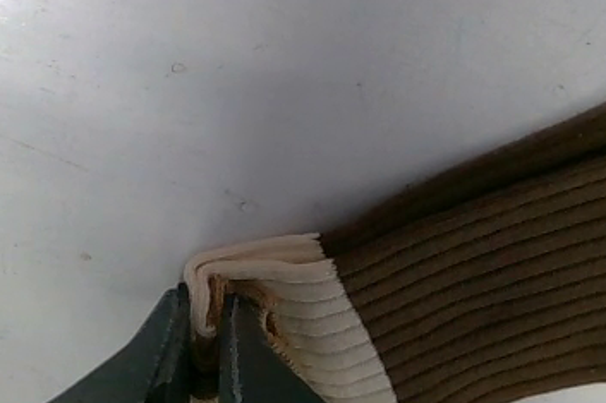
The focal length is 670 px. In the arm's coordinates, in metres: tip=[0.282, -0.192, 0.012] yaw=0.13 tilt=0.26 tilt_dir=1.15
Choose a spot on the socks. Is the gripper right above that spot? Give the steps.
Socks: pixel (498, 275)
Going straight down, the gripper lands at: (208, 286)
Offset right in the image ≈ 0.065 m
Offset up in the image ≈ 0.004 m
Image right, in the arm's axes = (cos(yaw), sin(yaw)) = (cos(0.13), sin(0.13)) = (0.992, 0.130)
Image up, in the arm's axes = (-sin(yaw), cos(yaw)) = (-0.130, 0.992)
Move = offset right × image right + offset up × image up = 0.065 × (0.992, 0.130) + 0.004 × (-0.130, 0.992) = (0.064, 0.012) m
Target = tip + move = (0.282, -0.192) + (0.064, 0.012) = (0.346, -0.180) m
Distance to move = √(0.064² + 0.012²) = 0.065 m
Lined up (within 0.02 m)? 0.065 ≥ 0.02, so no
